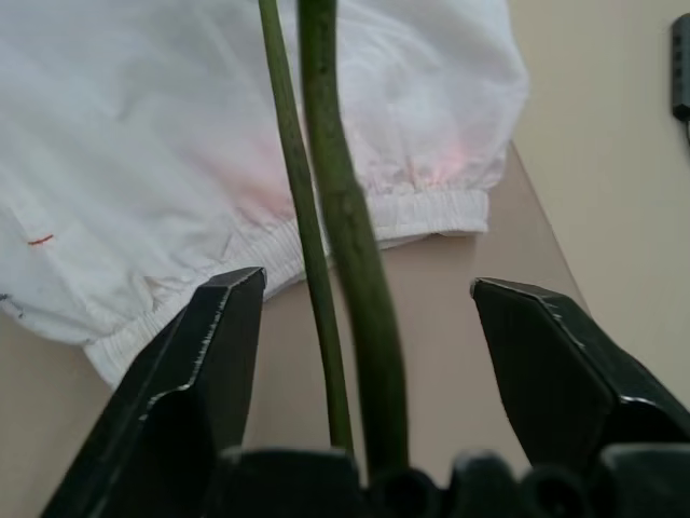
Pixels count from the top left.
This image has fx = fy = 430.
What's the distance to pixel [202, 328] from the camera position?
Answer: 6.5 centimeters
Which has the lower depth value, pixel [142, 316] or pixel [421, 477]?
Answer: pixel [421, 477]
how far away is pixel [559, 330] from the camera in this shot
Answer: 6.7 centimeters
